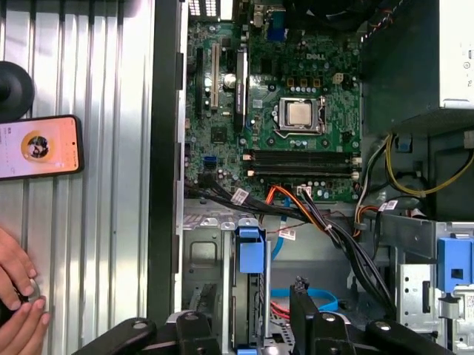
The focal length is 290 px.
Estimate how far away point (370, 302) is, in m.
0.376
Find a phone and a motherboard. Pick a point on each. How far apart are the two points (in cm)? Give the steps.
Phone: at (38, 147), depth ≈ 38.8 cm
Motherboard: at (274, 94), depth ≈ 40.3 cm
Difference in the image plane ≈ 32.5 cm
Depth difference = 40.3 - 38.8 = 1.5 cm
Straight-line distance = √(difference in the image plane² + depth difference²) = √(32.5² + 1.5²) = 32.5 cm
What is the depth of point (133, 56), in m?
0.411
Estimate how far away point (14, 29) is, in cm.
40.4
